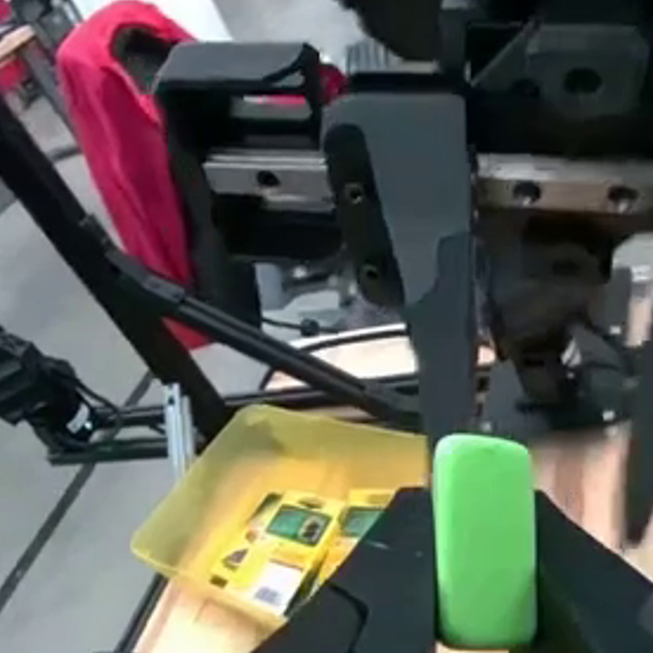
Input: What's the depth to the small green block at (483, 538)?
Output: Around 8.0 cm.
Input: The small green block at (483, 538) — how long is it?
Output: Around 2.2 cm.
